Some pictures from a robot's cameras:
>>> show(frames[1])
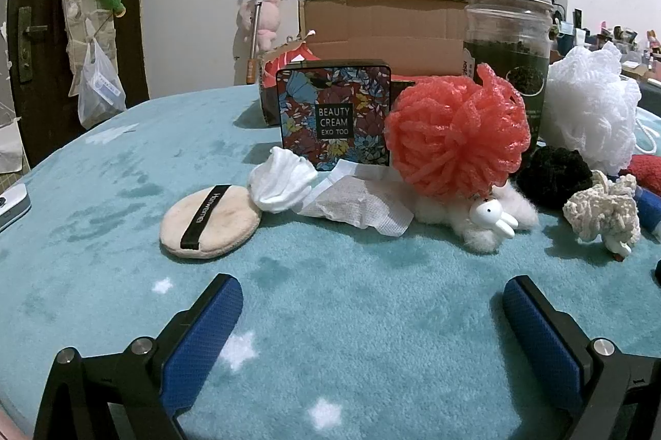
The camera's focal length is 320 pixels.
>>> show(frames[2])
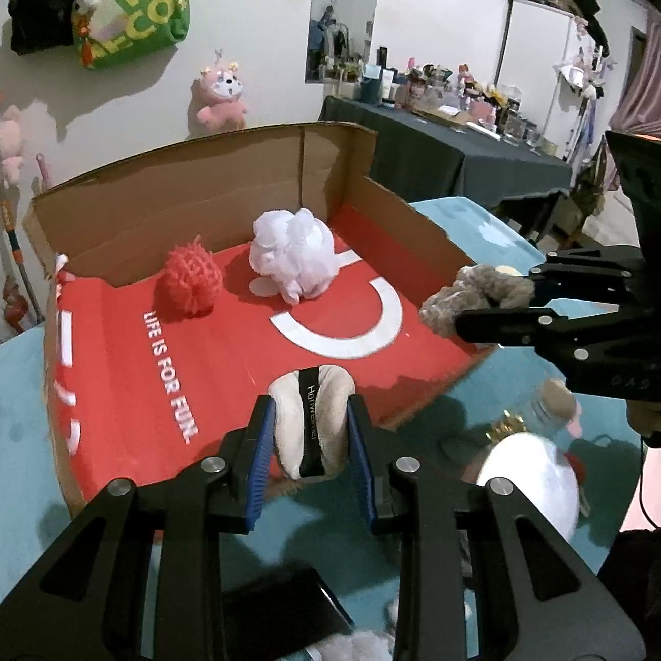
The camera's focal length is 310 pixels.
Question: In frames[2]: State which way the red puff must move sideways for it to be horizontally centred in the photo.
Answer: right

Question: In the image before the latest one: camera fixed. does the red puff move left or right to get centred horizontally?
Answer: left

